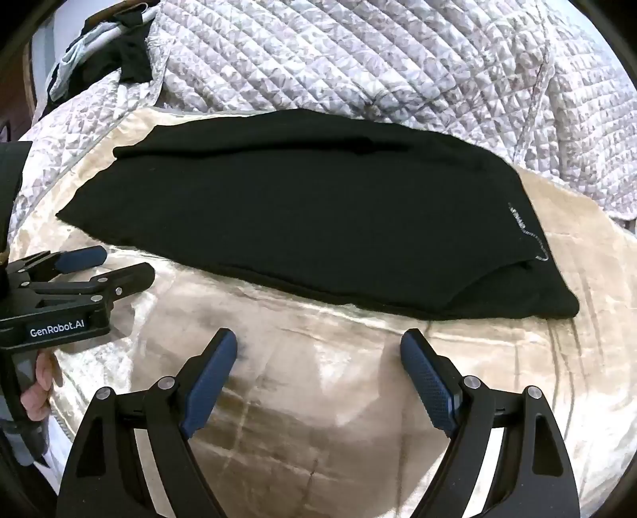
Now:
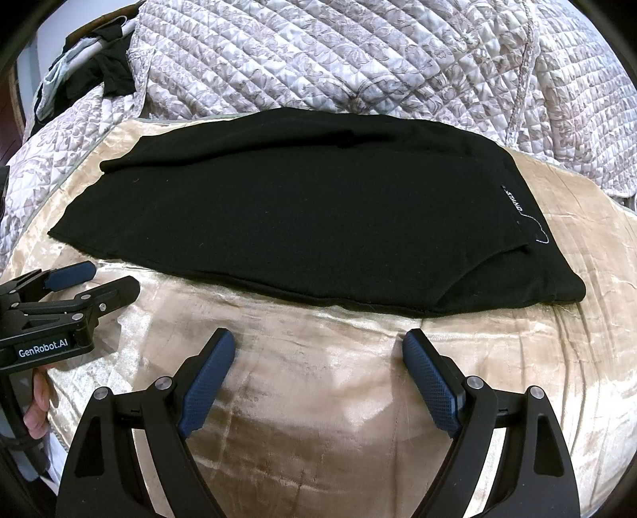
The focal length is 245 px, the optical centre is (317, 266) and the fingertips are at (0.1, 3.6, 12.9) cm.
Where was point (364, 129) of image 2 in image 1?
[380, 137]
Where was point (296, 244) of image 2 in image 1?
[315, 244]
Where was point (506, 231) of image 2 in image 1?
[509, 246]
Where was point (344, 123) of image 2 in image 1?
[360, 129]
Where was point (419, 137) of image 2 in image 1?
[433, 149]
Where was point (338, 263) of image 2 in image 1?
[354, 265]
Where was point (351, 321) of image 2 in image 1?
[363, 320]
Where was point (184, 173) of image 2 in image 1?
[201, 166]
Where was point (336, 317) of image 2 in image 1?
[349, 316]
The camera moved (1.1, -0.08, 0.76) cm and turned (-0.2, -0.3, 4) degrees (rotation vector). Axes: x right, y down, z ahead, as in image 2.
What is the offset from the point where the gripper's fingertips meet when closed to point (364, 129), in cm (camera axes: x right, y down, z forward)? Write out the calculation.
In image 1: (380, 137)
Lens distortion: too large to triangulate
Depth ≈ 23.2 cm
Right of the camera ≈ 5.2 cm
Down from the camera ≈ -14.9 cm
From the fingertips = (right, down, depth) − fingertips = (5.2, -14.9, 23.2) − (0.1, 3.6, 12.9) = (5.1, -18.5, 10.3) cm
Between the fingers? no
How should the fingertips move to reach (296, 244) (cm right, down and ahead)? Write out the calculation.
In image 1: (315, 244)
Lens distortion: small
Without the rotation = (315, 244) rotated by (0.2, 0.3, -4) degrees = (315, 243)
Parallax in x = 315 − 296 = 19 px
Pixels from centre = 315 − 317 = -2 px
Depth = (focal length × move right − pixels from centre × move ahead) ÷ parallax = (245 × 1.1 − (-2) × 0.76) ÷ 19 = (269.5 − (-1.52)) ÷ 19 = 271.02 ÷ 19 = 14.3 cm
Right of the camera = (x − centre x) × depth ÷ focal length = (296 − 317) × 14.3 ÷ 245 = -1.2 cm
Down from the camera = (y − centre y) × depth ÷ focal length = (244 − 266) × 14.3 ÷ 245 = -1.3 cm
From the fingertips = (right, down, depth) − fingertips = (-1.2, -1.3, 14.3) − (0.1, 3.6, 12.9) = (-1.3, -4.9, 1.4) cm
Between the fingers? no
